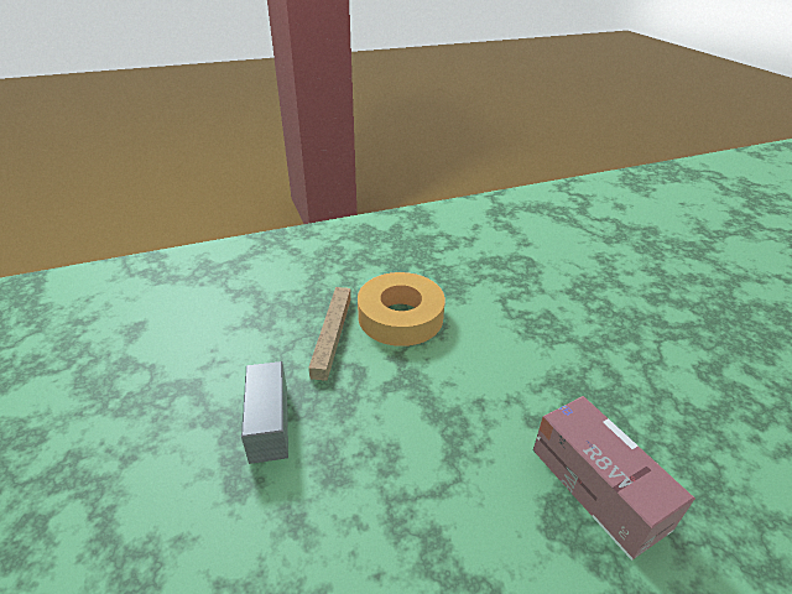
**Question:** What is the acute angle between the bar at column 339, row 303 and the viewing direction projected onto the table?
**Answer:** 6 deg

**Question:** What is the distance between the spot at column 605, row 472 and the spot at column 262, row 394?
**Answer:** 7.6 in

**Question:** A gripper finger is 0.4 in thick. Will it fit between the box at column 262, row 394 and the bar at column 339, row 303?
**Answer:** yes

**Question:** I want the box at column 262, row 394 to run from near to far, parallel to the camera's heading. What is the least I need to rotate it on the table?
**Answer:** 11 deg

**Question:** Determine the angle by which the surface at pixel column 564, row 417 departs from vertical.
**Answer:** 90 deg

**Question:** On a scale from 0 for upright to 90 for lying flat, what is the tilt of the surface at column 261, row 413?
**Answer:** 90 deg

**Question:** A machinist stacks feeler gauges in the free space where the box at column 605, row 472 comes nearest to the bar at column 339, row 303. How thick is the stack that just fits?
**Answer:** 5.5 in

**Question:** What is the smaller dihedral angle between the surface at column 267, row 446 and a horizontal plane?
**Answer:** 90 deg

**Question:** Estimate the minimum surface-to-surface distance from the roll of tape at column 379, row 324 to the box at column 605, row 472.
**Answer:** 4.4 in

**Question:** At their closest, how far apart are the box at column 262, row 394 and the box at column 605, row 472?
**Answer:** 5.7 in

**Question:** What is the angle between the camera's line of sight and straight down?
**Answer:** 52 deg

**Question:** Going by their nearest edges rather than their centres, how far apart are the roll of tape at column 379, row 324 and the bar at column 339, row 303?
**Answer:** 0.4 in

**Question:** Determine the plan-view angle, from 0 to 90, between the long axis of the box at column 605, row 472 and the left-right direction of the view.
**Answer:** 61 deg

